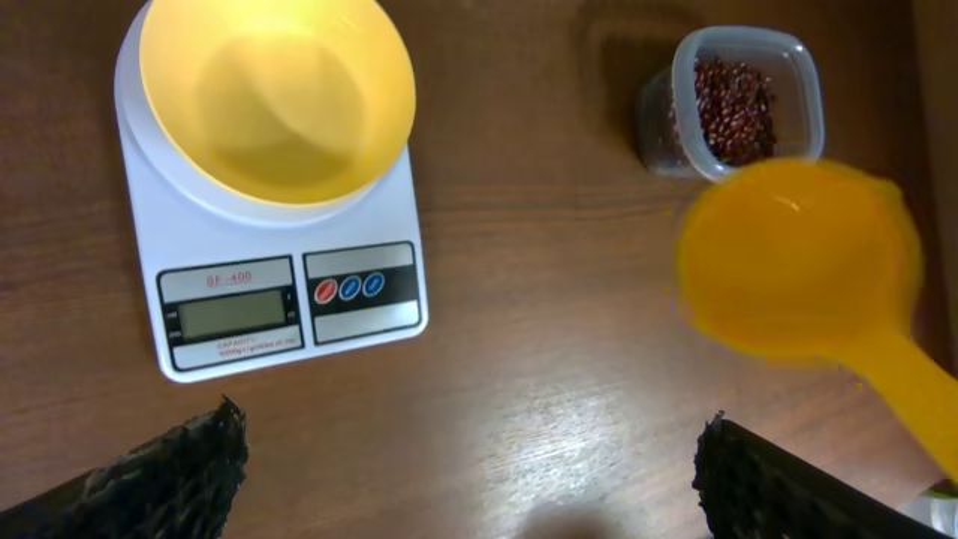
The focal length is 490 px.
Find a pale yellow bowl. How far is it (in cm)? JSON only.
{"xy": [277, 93], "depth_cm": 26.2}
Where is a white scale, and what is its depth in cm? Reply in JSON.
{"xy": [226, 277], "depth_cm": 26.6}
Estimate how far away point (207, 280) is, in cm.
26.2
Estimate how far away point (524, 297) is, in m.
0.370
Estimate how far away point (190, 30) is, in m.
0.225
